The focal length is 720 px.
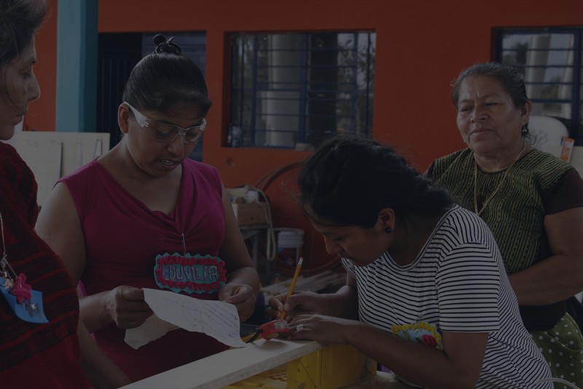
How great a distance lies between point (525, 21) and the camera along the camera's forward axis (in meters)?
7.15

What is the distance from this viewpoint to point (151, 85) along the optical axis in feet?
6.98

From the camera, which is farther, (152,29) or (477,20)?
(152,29)

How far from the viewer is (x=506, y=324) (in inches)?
73.0

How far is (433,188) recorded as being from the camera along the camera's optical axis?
6.31 ft

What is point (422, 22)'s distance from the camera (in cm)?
759

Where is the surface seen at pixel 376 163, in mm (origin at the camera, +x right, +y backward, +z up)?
(219, -1849, 79)

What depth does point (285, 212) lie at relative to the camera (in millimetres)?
8328

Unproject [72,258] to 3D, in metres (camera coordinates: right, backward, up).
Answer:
(-0.61, -2.01, -0.18)

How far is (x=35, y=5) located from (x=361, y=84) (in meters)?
6.98

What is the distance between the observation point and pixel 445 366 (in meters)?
1.76

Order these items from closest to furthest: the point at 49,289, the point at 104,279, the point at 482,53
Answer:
the point at 49,289, the point at 104,279, the point at 482,53

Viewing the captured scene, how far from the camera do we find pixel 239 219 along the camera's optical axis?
7301 mm

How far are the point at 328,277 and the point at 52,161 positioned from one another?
10.4 ft

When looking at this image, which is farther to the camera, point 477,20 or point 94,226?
point 477,20

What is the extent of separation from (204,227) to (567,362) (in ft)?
4.25

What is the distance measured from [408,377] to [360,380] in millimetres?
297

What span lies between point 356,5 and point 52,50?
418 centimetres

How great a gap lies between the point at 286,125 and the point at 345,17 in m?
1.43

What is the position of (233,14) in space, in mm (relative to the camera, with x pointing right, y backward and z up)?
(-678, -8398, 2107)

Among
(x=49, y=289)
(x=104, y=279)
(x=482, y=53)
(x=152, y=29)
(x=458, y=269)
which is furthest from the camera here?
(x=152, y=29)

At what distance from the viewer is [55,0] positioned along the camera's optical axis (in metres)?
9.21
